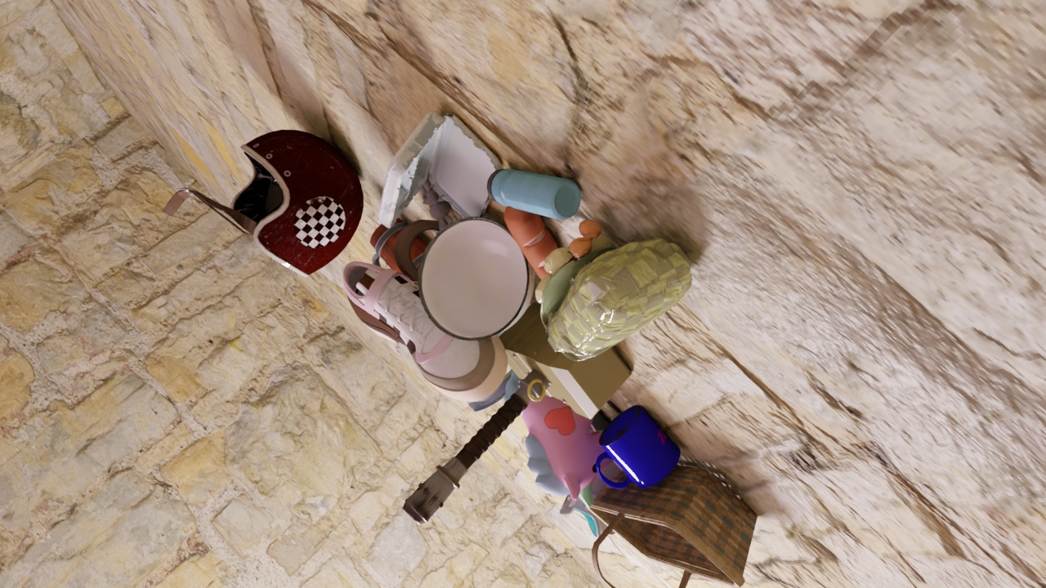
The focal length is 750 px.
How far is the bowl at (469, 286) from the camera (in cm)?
95.3
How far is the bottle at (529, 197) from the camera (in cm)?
77.0
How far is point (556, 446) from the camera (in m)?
1.076
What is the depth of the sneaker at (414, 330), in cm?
100.9
